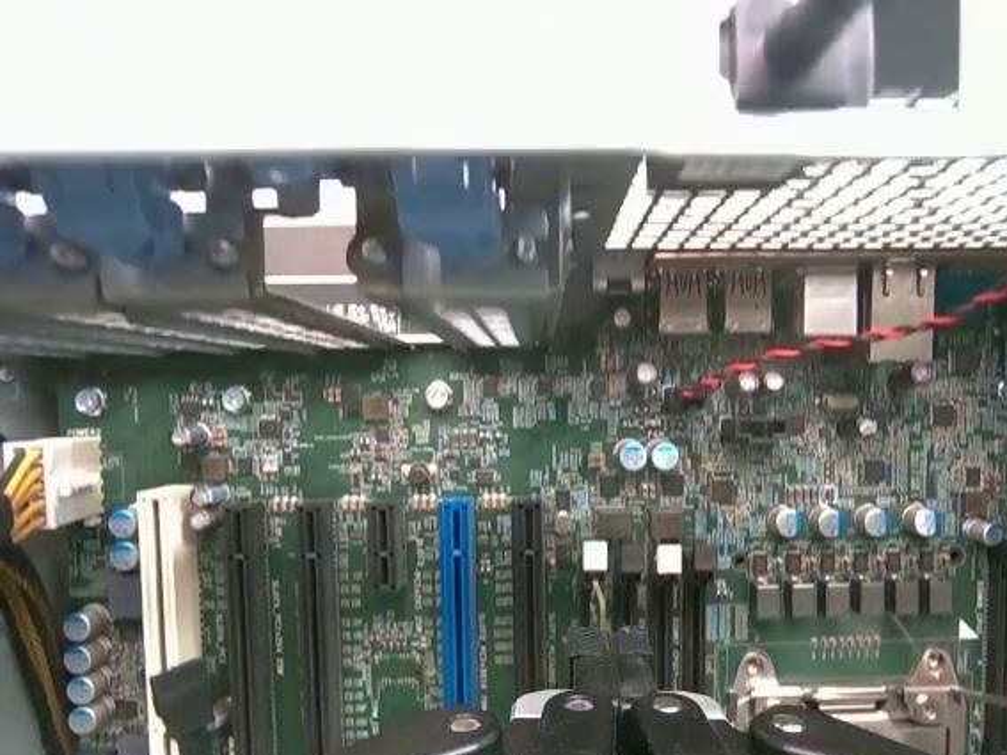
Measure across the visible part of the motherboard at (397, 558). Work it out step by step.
Real size ≈ 27.7 cm
Endpoints: (72, 560), (994, 556)
Size in the image = √((994 - 72)² + (560 - 556)²) = 922 px
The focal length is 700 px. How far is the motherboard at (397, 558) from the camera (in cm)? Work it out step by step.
Distance from the camera = focal length × real size / size in the image = 700 × 27.7 / 922 = 21.0 cm
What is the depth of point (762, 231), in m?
0.150
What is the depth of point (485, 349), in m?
0.205
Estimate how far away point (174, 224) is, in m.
0.088
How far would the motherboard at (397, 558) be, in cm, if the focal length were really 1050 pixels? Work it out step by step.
Distance from the camera = focal length × real size / size in the image = 1050 × 27.7 / 922 = 31.5 cm
